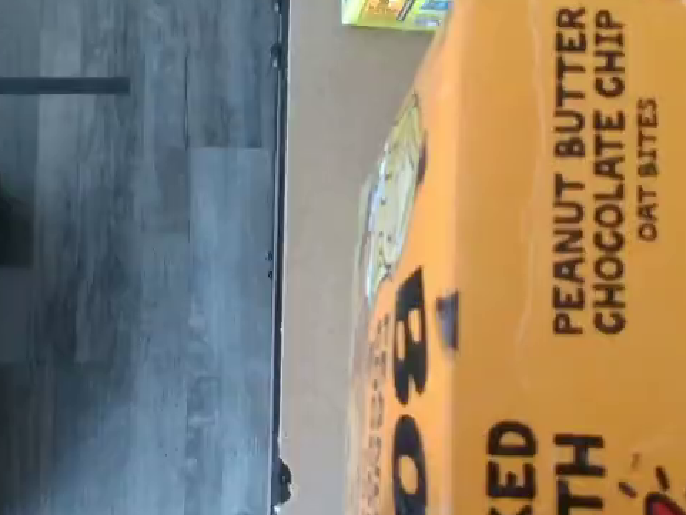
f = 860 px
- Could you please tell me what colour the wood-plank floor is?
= The floor is bluish grey.
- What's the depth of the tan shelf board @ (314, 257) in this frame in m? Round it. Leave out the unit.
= 0.27
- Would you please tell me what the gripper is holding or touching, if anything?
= No gripper is visible, so I can't tell.
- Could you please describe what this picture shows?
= A packaged snack box with dark lettering stands close to the camera on a tan surface, with part of a yellow-green item near the top and a wood-plank floor to the left.
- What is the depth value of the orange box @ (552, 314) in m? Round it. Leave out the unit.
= 0.12
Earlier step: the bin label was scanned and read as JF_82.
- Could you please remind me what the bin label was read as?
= The bin label was read as JF_82.
